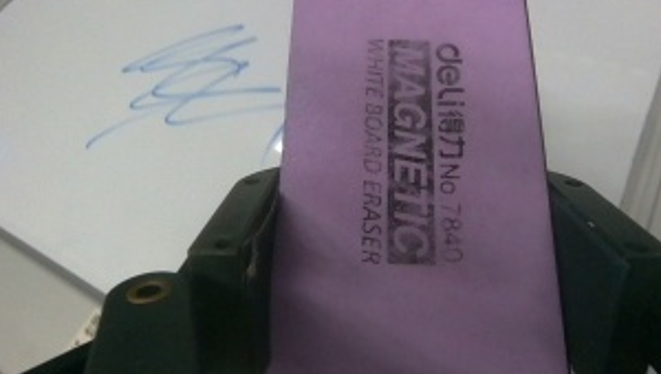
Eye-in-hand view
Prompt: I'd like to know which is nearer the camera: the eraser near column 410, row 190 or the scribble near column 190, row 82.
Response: The eraser

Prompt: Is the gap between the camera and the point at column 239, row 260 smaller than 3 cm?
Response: No

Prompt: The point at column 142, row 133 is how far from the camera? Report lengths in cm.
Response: Approximately 25.8 cm

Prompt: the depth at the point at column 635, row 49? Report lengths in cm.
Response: Approximately 20.1 cm

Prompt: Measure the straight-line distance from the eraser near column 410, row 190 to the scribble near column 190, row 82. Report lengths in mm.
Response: Approximately 211 mm

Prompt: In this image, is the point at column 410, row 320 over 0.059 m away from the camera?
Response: Yes

